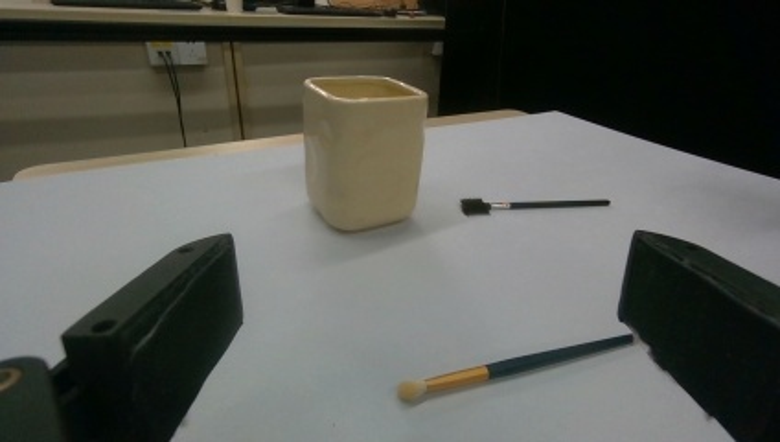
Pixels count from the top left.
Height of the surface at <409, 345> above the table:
0 mm.
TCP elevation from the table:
115 mm.
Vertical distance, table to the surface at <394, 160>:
64 mm.
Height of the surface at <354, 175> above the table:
56 mm.
